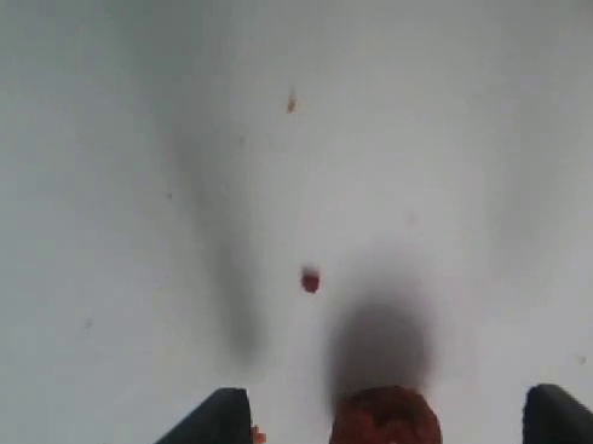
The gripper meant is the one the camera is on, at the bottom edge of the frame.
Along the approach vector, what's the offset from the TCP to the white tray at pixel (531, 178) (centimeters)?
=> Around 3.7cm to go.
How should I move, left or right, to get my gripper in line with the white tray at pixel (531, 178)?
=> Pretty sure it's right.
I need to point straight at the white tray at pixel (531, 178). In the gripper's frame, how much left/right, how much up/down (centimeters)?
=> It's 3.4cm to the right and 4.4cm up.
